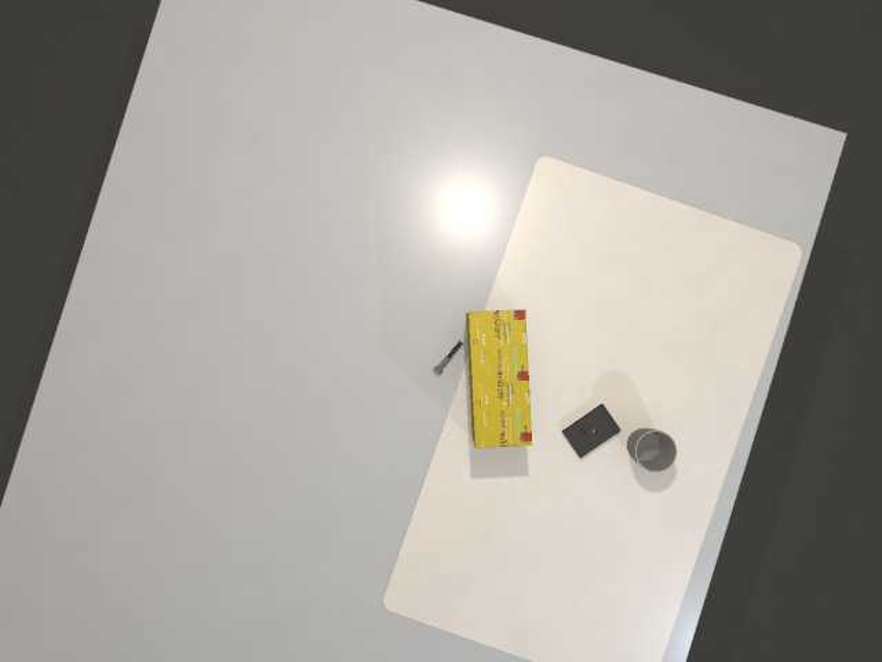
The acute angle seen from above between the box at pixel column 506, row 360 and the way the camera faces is 3°.
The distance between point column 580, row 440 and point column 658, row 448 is 10.5 centimetres.
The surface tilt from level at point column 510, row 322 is 0°.
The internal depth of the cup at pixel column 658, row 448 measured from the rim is 5.8 centimetres.
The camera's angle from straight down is 1°.
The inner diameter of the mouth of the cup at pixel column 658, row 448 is 4.9 centimetres.
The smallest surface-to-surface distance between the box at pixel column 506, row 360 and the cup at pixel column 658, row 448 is 13.3 centimetres.
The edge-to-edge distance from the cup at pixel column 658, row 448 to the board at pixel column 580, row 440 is 1.4 centimetres.
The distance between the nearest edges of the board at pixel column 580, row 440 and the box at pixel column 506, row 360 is 5.0 centimetres.
